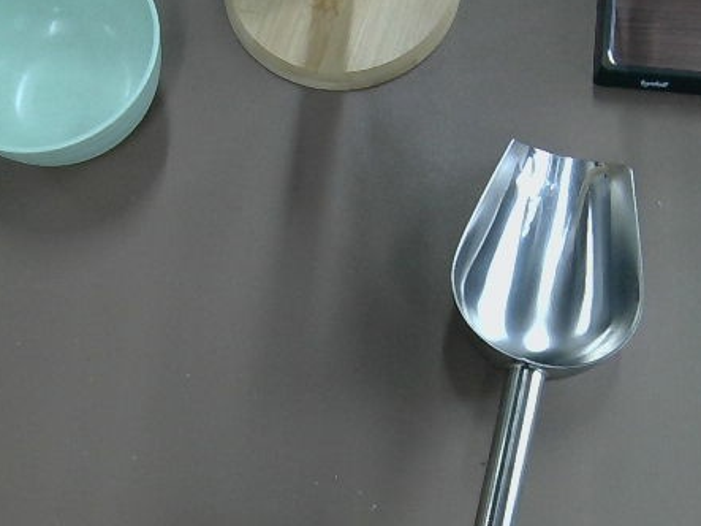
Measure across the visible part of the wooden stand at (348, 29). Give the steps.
Actual size ≈ 13.2 cm
Edges: (234, 29), (447, 29)
Apparent size = 447 - 234 = 213 px
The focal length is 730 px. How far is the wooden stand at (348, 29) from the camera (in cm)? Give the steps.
Depth = focal length · actual size / apparent size = 730 · 13.2 / 213 = 45.2 cm
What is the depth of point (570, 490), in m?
0.388
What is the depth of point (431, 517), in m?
0.388
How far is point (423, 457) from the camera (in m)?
0.396
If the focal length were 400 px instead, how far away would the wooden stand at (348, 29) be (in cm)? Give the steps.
Depth = focal length · actual size / apparent size = 400 · 13.2 / 213 = 24.8 cm
